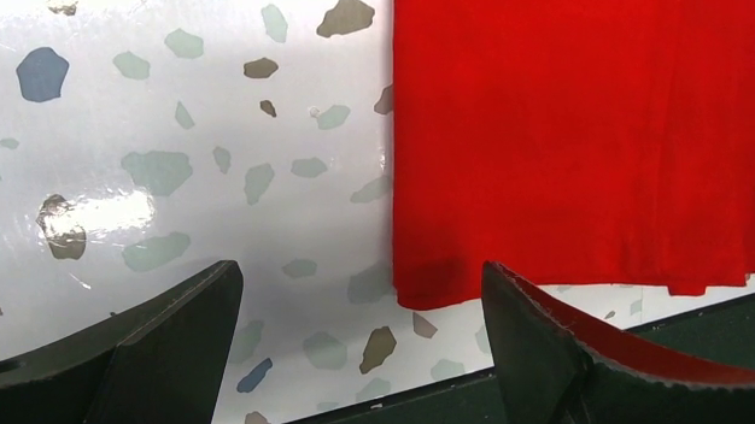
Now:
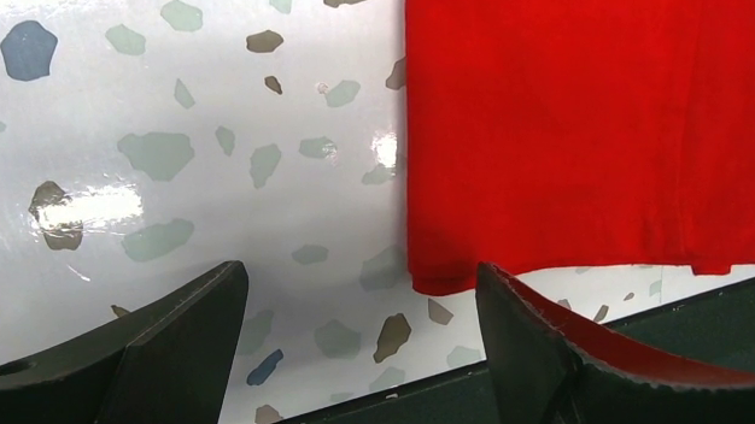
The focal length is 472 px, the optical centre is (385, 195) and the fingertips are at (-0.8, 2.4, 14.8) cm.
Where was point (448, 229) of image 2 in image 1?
[432, 246]
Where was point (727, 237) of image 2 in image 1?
[701, 260]
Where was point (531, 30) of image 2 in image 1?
[512, 58]
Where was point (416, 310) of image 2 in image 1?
[401, 323]
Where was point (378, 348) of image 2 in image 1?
[364, 359]
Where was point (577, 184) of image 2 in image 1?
[557, 205]
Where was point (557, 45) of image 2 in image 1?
[538, 72]
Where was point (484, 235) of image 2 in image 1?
[467, 252]
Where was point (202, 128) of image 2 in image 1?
[200, 147]
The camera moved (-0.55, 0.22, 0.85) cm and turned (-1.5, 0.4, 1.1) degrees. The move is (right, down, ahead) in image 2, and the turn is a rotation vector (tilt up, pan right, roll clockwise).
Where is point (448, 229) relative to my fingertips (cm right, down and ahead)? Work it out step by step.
Match in image 1: (432, 246)
Lens distortion: small
Without the rotation = (432, 246) rotated by (1.5, -0.4, -1.1) degrees = (429, 233)
Disparity in x = 429 - 448 = -19 px
Pixels from centre = 429 - 385 = 44 px
Depth = (focal length * move right - pixels from centre * move ahead) / disparity = (472 * (-0.55) - 44 * 0.85) / (-19) = (-259.6 - 37.4) / (-19) = -297 / (-19) = 15.6 cm
Right of the camera = (x - centre x) * depth / focal length = (448 - 385) * 15.6 / 472 = 2.1 cm
Down from the camera = (y - centre y) * depth / focal length = (229 - 195) * 15.6 / 472 = 1.1 cm
Offset = (right, down, depth) - fingertips = (2.1, 1.1, 15.6) - (-0.8, 2.4, 14.8) = (2.9, -1.3, 0.8) cm
Is that point where the fingertips would close? maybe
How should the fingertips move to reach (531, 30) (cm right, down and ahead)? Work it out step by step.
Match in image 1: (512, 58)
Lens distortion: small
Without the rotation = (512, 58) rotated by (1.5, -0.4, -1.1) degrees = (507, 42)
Disparity in x = 507 - 531 = -24 px
Pixels from centre = 507 - 385 = 122 px
Depth = (focal length * move right - pixels from centre * move ahead) / disparity = (472 * (-0.55) - 122 * 0.85) / (-24) = (-259.6 - 103.7) / (-24) = -363.3 / (-24) = 15.1 cm
Right of the camera = (x - centre x) * depth / focal length = (531 - 385) * 15.1 / 472 = 4.7 cm
Down from the camera = (y - centre y) * depth / focal length = (30 - 195) * 15.1 / 472 = -5.3 cm
Offset = (right, down, depth) - fingertips = (4.7, -5.3, 15.1) - (-0.8, 2.4, 14.8) = (5.5, -7.7, 0.3) cm
Is that point where the fingertips would close? no
